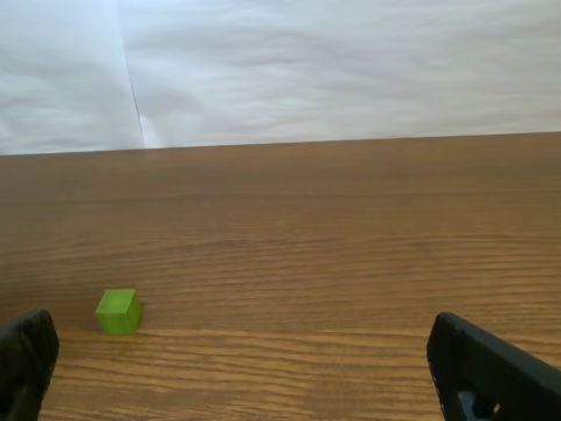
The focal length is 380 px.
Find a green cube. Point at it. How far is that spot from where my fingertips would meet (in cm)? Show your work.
Where the fingertips would meet: at (244, 328), depth ≈ 9.8 cm
Green cube: at (117, 310), depth ≈ 30.8 cm
Forward = object depth − fingertip depth = 30.8 − 9.8 = 21.0 cm
Right of the fingertips ≈ -10.1 cm
Down from the fingertips ≈ 4.8 cm
Total distance = √(forward² + right² + down²) = √(21.0² + (-10.1)² + 4.8²) = 23.8 cm
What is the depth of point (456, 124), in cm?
59.3
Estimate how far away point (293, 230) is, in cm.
42.5
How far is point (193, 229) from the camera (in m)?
0.442
